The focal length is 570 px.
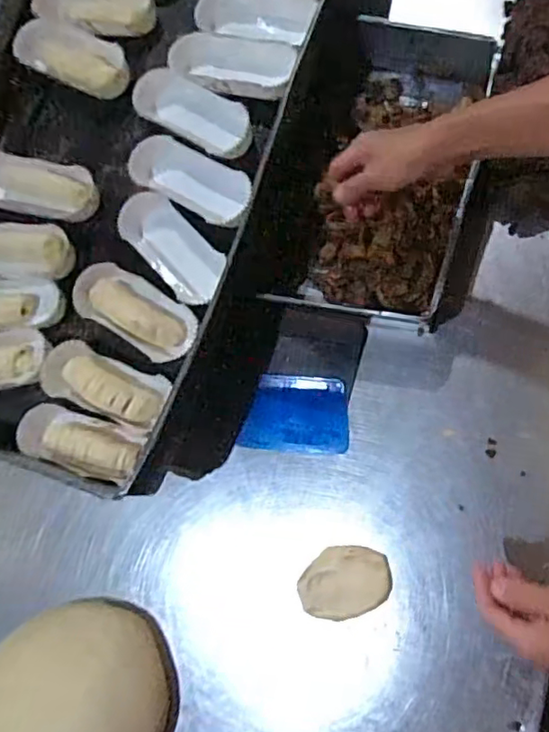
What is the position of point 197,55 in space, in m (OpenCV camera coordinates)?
(-0.077, -0.359, 0.703)

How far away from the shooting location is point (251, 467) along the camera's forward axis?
26.81 inches

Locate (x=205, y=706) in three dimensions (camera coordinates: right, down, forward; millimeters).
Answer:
(-61, 354, 637)

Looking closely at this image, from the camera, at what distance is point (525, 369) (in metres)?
0.609

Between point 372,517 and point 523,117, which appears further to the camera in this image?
point 372,517

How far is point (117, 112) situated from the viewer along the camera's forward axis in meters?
0.729

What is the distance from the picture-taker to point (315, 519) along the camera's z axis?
64.5cm

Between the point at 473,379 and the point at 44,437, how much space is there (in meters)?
0.455

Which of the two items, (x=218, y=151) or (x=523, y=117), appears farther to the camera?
(x=218, y=151)

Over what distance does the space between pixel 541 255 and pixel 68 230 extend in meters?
0.537

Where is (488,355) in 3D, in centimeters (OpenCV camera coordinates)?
(25.1, -1.2, 62.8)

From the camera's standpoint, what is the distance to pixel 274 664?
61.9cm

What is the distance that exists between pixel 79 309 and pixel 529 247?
1.678 ft

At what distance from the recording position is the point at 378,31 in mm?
668

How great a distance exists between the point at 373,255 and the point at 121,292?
0.919 ft

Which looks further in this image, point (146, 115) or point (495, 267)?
point (146, 115)

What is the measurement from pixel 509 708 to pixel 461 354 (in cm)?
37.4

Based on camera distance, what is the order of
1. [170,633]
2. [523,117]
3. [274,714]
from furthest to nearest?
1. [170,633]
2. [274,714]
3. [523,117]

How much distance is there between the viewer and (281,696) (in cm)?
61.1

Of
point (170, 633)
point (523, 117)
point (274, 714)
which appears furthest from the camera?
point (170, 633)

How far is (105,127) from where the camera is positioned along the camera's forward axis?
732 millimetres

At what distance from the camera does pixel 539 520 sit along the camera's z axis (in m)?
0.567

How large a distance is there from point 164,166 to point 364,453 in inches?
15.55
